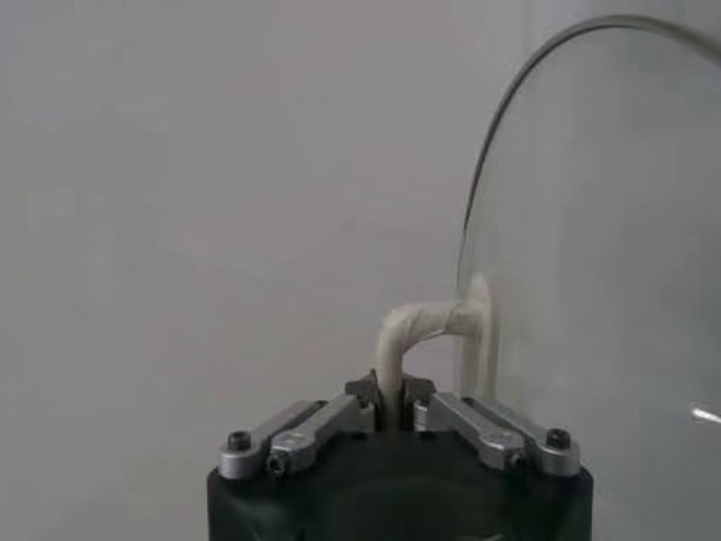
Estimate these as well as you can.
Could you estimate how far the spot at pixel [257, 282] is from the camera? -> 0.47 m.
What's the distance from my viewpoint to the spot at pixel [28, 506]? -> 0.52 m or so.
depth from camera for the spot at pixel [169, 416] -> Looks like 0.50 m.
